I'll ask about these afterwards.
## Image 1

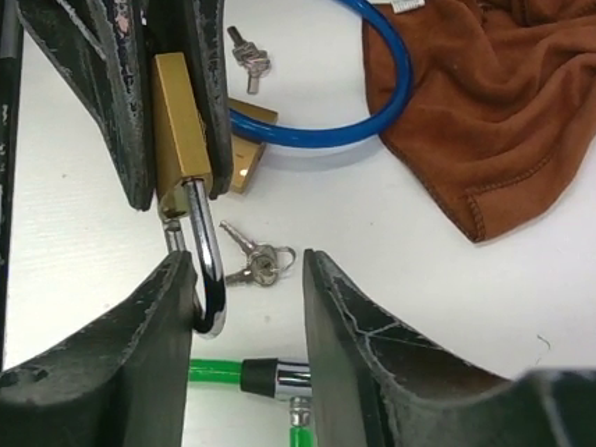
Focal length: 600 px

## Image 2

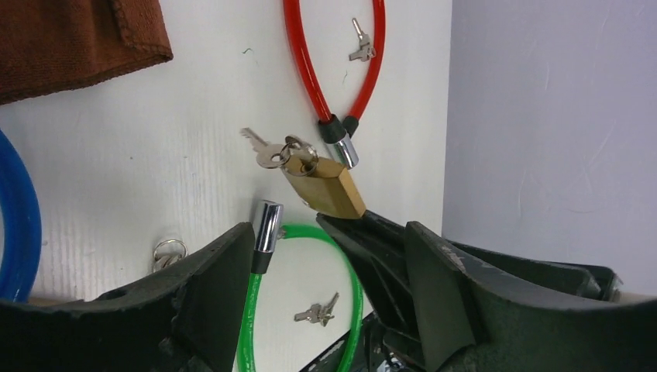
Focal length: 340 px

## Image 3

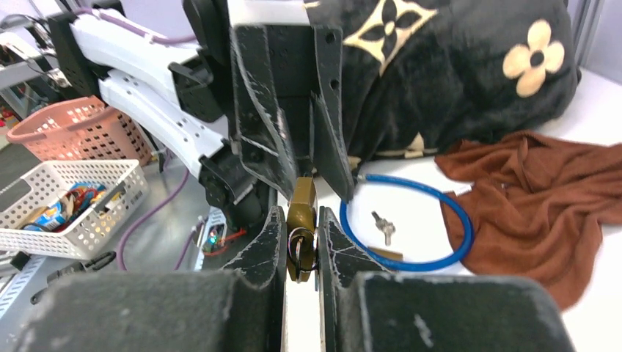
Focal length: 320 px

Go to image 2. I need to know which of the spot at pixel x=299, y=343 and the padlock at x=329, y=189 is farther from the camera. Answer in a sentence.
It would be the spot at pixel x=299, y=343.
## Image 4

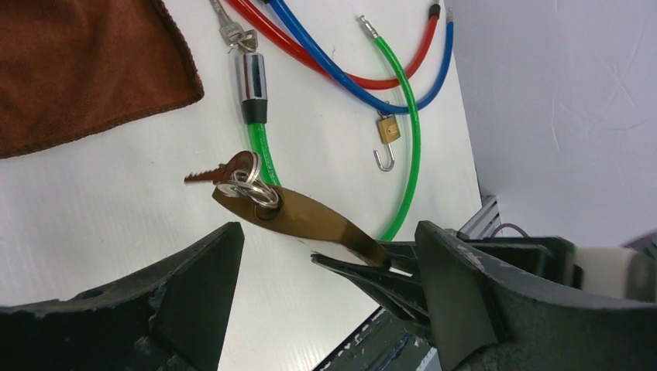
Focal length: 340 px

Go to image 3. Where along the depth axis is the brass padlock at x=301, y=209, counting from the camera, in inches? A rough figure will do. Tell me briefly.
Around 5 inches.
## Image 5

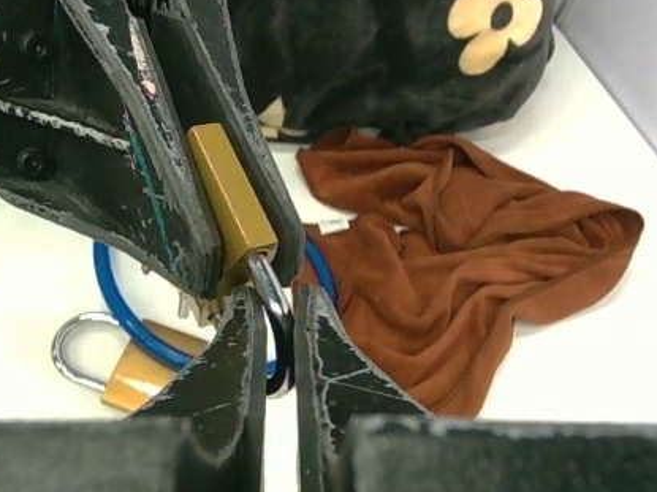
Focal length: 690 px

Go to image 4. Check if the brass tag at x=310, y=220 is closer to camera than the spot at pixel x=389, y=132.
Yes
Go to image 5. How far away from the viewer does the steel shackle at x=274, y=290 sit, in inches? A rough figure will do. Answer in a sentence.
The camera is 5 inches from the steel shackle at x=274, y=290.
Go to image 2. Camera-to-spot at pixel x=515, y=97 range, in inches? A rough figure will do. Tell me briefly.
26 inches from the camera.
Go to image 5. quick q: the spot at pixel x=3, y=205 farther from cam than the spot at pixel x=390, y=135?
No
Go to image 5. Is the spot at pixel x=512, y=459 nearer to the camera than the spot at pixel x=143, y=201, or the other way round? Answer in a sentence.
It looks like the spot at pixel x=512, y=459 is nearer.
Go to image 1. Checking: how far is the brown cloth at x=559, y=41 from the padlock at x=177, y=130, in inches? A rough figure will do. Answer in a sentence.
It's about 15 inches.
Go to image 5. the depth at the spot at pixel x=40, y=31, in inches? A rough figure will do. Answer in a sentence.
The spot at pixel x=40, y=31 sits about 6 inches away.
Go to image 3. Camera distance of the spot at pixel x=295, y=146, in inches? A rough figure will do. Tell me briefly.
Somewhere near 10 inches.
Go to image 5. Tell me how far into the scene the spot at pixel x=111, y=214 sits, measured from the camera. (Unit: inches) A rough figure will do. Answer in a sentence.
I'd estimate 6 inches.
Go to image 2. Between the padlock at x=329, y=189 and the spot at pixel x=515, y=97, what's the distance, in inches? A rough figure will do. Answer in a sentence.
My estimate is 26 inches.
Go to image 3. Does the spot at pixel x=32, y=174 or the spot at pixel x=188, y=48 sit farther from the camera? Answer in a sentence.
That's the spot at pixel x=32, y=174.
